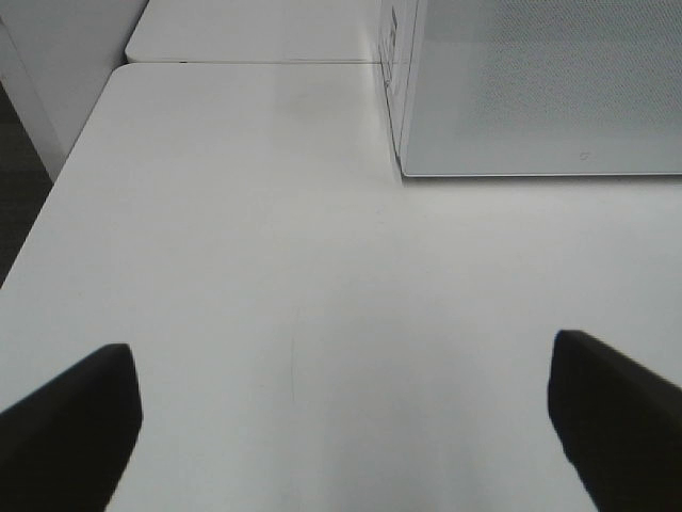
If you measured straight from the spot at pixel (132, 308) to the microwave seen at (533, 85) with a ruler, what would you get?
About 0.384 m.

Depth-wise, the spot at pixel (132, 308) or the spot at pixel (320, 490): which comes first?
The spot at pixel (320, 490).

Estimate the true distance between the spot at pixel (335, 158) and the spot at pixel (48, 363).
About 0.326 m.

please estimate depth for the microwave seen at (533, 85)
About 0.454 m.

Given the spot at pixel (648, 429) and the spot at pixel (48, 363), return the one closer to the camera.
The spot at pixel (648, 429).

What's the distance between the spot at pixel (631, 308) and the spot at pixel (123, 297)?
About 0.421 m.

How far away from the viewer does the spot at pixel (631, 308) sit?
About 0.439 m.

farther from camera: the spot at pixel (335, 158) than the spot at pixel (123, 297)? Return a boolean.
True

